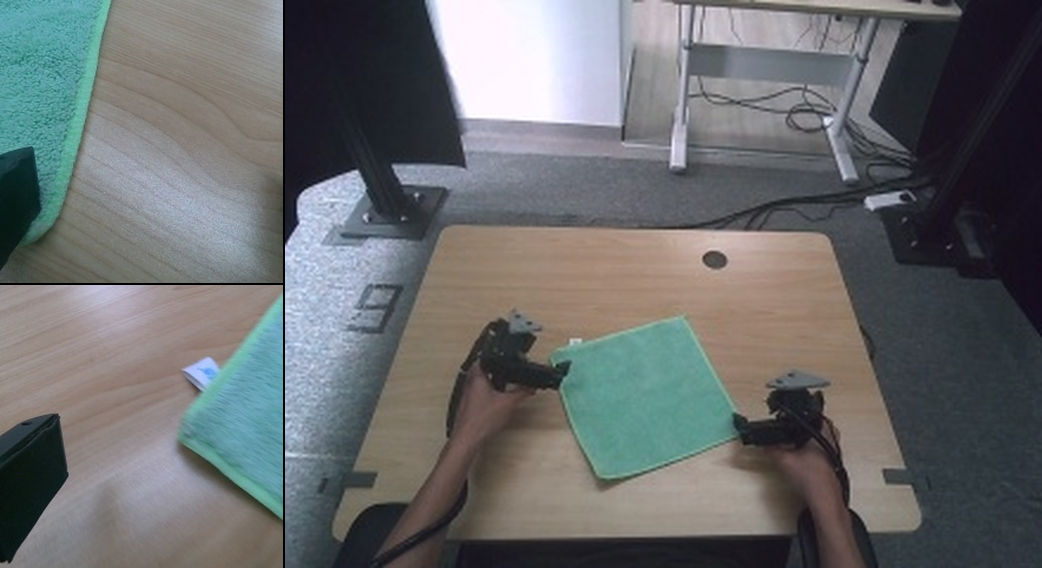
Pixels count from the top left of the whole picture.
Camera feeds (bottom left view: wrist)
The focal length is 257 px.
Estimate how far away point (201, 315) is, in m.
0.179
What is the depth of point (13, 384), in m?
0.154
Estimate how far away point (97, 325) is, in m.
0.174
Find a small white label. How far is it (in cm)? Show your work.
Pixel: (202, 373)
Endpoints: (195, 363), (211, 380)
Apparent size = √((211 - 195)² + (380 - 363)²) = 23 px
Real size ≈ 1.4 cm
Depth = focal length · real size / apparent size = 257 · 1.4 / 23 = 15.6 cm
